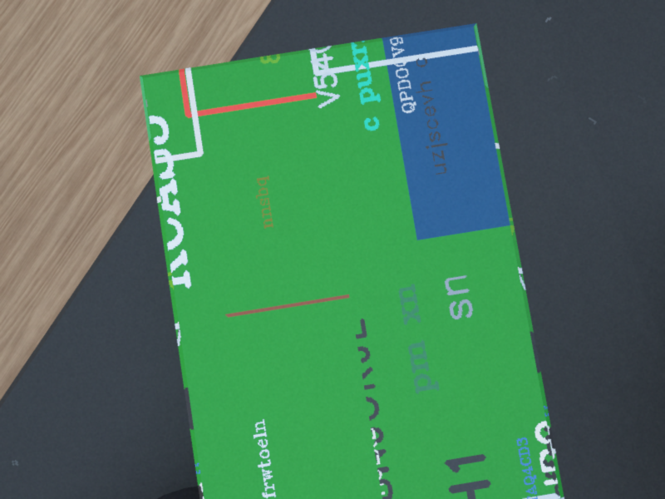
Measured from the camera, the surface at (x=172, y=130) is 18.1 cm away.
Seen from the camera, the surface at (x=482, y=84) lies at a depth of 18.2 cm.
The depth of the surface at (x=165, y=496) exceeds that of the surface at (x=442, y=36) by 13.6 cm.
